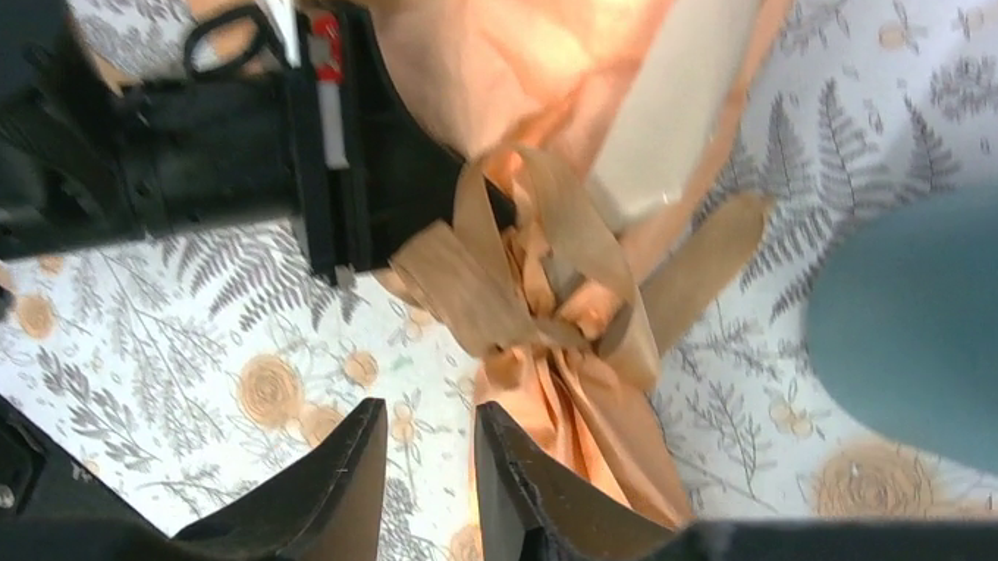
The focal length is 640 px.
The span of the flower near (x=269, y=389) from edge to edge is 4.0 centimeters.
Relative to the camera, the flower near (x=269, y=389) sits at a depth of 35.0 centimeters.
